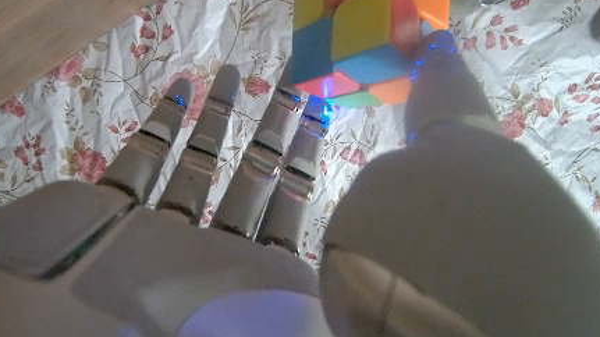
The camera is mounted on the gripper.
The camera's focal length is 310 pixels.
> I'd like the distance from the camera to the cube @ (369, 14).
The camera is 11.6 centimetres from the cube @ (369, 14).
> Give the range difference of the point at (545, 105) relative to the point at (138, 34).
The point at (545, 105) is 14.7 centimetres farther back.
> Which is the far one, the point at (422, 35) or the point at (352, 163)?
Farther: the point at (352, 163)
> how far is the point at (352, 163) from the cube @ (369, 14) in real life
Straight line: 46.3 centimetres.
> Verify: the point at (252, 77) has smaller depth from the camera than the point at (344, 20). (Y/N)
N.
> I'd like to know the distance between the point at (540, 27) and the point at (344, 20).
Approximately 58.1 centimetres.
